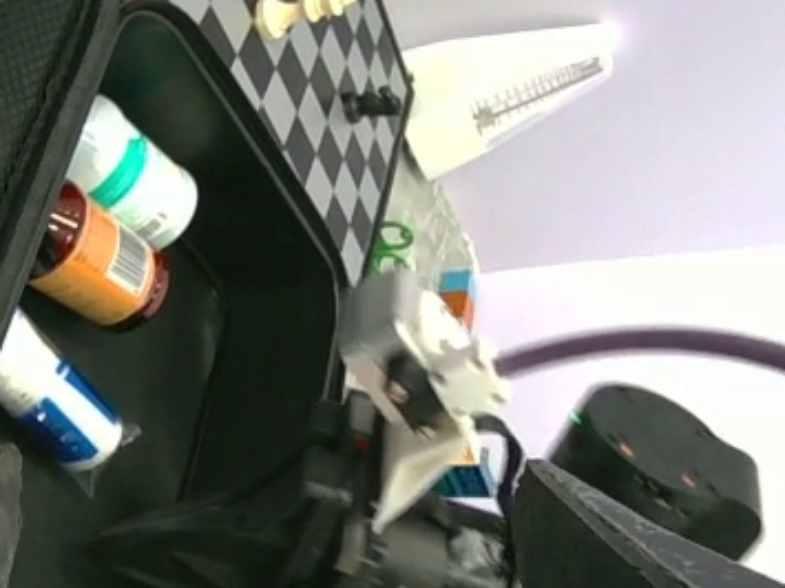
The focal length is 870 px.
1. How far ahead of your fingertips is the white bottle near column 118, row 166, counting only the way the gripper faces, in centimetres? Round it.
About 22 cm along the axis.
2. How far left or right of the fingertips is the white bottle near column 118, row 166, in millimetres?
It's 73 mm left.
